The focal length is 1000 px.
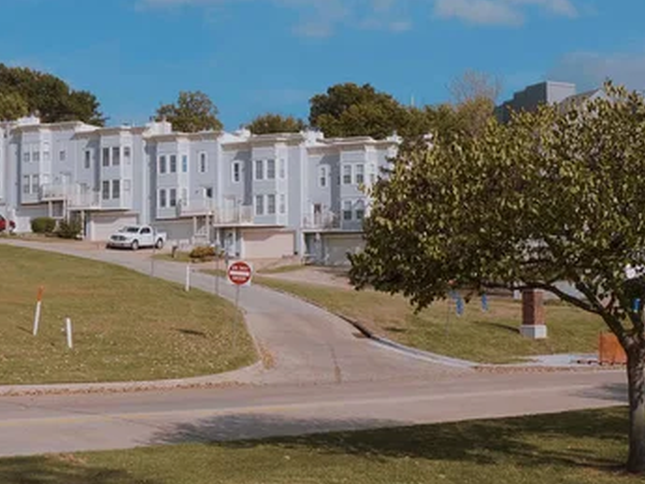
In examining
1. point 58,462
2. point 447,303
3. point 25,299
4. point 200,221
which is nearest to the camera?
point 58,462

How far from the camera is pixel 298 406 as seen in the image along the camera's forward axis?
20.9 metres

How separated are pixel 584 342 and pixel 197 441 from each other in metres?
29.7

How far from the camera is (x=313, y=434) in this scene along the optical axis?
16468 mm

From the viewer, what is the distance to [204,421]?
58.3ft

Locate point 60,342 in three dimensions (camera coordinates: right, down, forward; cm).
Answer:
(-737, 284, 2815)

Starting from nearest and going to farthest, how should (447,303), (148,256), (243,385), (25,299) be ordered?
1. (243,385)
2. (25,299)
3. (447,303)
4. (148,256)

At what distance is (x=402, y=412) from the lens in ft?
67.5

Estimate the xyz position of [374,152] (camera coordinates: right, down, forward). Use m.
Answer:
(3.89, -6.67, 74.13)

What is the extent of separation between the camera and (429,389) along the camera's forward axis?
25.5m

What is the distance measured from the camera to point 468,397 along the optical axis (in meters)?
23.7

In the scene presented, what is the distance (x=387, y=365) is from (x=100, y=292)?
13776mm

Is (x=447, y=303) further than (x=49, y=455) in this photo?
Yes

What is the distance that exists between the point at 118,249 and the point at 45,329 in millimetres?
40254

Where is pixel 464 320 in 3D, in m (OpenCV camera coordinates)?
(6.04, 3.34, 42.51)

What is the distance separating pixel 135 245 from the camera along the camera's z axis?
7018 cm

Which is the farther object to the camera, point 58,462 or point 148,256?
point 148,256

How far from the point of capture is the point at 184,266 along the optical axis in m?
57.9

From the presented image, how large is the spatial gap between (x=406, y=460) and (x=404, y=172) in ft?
12.9

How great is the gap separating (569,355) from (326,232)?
37237 mm

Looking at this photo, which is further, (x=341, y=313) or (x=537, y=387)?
(x=341, y=313)

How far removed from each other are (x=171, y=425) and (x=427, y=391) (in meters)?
9.46

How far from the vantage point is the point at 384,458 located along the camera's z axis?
13.8 m
